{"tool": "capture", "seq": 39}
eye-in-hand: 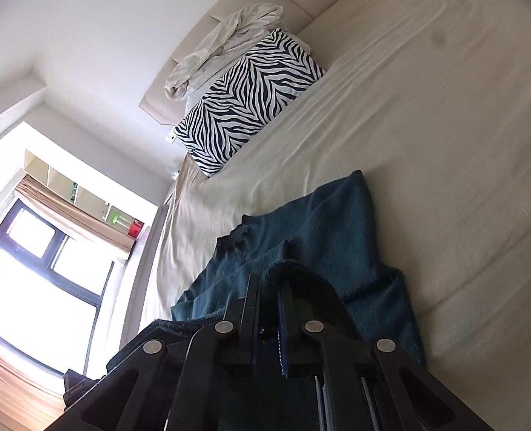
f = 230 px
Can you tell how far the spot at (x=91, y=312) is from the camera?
178 centimeters
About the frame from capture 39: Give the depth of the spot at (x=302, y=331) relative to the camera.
8 centimeters
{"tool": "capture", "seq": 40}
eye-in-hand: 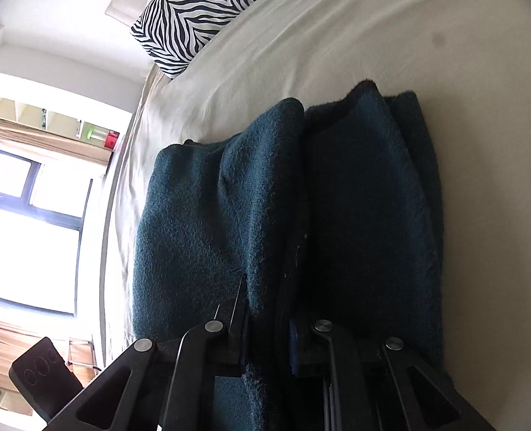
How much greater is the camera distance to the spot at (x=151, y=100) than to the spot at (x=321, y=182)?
53 centimeters
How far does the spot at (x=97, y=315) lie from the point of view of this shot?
119 centimeters
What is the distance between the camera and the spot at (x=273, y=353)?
9 centimeters
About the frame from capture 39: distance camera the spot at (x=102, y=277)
206 centimeters
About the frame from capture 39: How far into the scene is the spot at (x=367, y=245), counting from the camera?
23 centimeters
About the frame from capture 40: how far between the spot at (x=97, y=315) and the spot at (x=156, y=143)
144 centimeters
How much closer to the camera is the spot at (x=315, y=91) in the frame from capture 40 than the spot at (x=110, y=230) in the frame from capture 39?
199 centimeters
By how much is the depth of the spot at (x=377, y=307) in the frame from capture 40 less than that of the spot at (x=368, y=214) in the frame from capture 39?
15 centimeters
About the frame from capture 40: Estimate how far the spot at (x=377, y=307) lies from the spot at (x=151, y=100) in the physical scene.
83 centimeters
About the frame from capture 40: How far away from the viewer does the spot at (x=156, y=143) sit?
46 centimeters
